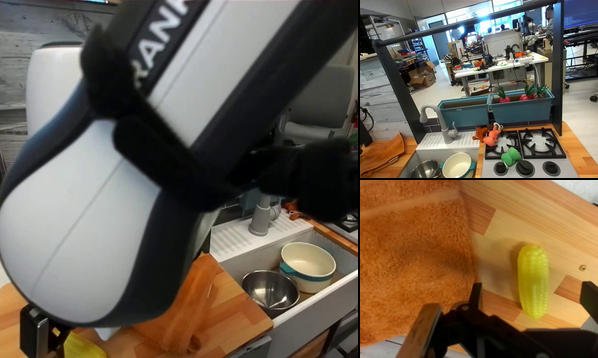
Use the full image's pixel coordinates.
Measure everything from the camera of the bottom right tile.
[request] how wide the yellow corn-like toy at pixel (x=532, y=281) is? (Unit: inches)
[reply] approx. 1.4in
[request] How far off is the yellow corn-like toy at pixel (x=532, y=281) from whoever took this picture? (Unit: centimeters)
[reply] approx. 19.9cm
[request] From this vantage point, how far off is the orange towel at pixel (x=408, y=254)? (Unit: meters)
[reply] approx. 0.181m
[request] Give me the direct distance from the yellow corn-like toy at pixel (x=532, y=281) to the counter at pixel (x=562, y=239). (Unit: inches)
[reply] approx. 2.4in
